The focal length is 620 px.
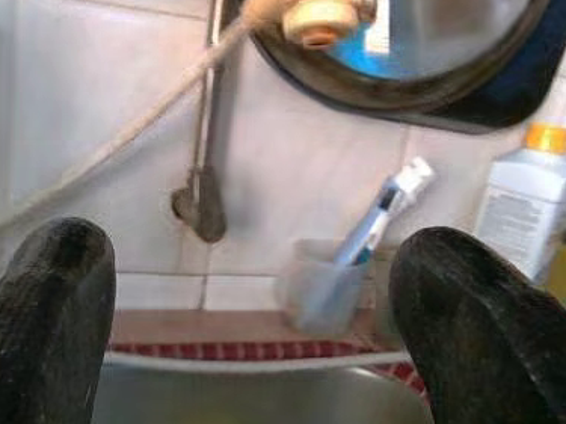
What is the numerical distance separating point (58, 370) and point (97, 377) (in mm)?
25

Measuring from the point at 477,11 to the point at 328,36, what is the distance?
213 mm

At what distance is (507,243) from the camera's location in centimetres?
62.1

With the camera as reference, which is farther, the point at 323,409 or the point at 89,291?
the point at 323,409

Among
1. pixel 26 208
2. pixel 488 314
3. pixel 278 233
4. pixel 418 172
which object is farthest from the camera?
pixel 278 233

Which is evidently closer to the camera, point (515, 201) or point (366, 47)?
point (366, 47)

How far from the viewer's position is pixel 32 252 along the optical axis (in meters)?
0.083

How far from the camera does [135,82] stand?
19.94 inches

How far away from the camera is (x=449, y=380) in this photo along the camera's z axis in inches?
3.50

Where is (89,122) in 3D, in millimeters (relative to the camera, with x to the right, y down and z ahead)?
(-165, -76, 501)

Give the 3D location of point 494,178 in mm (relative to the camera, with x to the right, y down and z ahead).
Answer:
(206, -33, 625)

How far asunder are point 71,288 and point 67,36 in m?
0.456

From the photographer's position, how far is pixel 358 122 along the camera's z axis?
0.603 metres

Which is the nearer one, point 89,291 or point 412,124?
point 89,291

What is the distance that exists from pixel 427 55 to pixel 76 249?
0.471m

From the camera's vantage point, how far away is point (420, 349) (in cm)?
9.9

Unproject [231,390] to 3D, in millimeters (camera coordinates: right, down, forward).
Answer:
(-46, 157, 532)

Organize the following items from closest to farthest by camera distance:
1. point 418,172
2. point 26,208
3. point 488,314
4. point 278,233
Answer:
point 488,314 < point 26,208 < point 418,172 < point 278,233

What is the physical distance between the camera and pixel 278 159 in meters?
0.582

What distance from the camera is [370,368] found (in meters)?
0.572

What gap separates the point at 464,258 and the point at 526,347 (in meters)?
0.023

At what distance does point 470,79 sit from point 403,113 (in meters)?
0.070

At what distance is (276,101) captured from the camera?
563 millimetres
